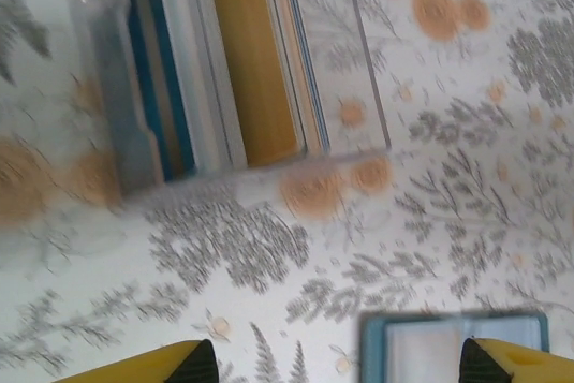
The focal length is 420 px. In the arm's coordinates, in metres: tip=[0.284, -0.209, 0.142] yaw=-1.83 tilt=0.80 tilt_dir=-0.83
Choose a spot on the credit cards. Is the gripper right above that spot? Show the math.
Credit cards: pixel (268, 60)
Where the gripper would land: (211, 321)
Offset right in the image ≈ 0.005 m
Offset up in the image ≈ 0.108 m
Image right, in the arm's axes = (cos(yaw), sin(yaw)) = (cos(-1.83), sin(-1.83)) = (-0.256, -0.967)
Image up, in the arm's axes = (-sin(yaw), cos(yaw)) = (0.967, -0.256)
Move = offset right * image right + offset up * image up = 0.005 * (-0.256, -0.967) + 0.108 * (0.967, -0.256) = (0.103, -0.032) m
Target = tip + move = (0.284, -0.209) + (0.103, -0.032) = (0.387, -0.241) m
Length of the move = sqrt(0.103^2 + (-0.032)^2) = 0.108 m
Lined up (within 0.02 m)? 0.108 >= 0.02, so no
